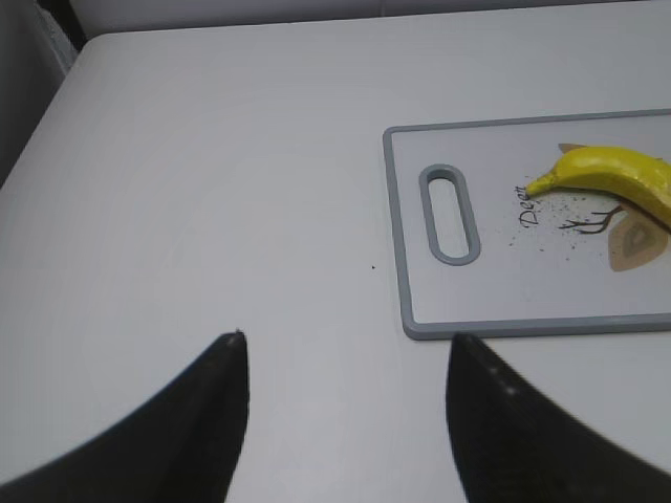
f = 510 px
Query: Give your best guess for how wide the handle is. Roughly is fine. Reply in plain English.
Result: It's about 4 cm across.
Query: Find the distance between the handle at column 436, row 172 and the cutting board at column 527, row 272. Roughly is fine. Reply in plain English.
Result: Around 13 cm.
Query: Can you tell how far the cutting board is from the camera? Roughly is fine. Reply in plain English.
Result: I'd say 39 cm.
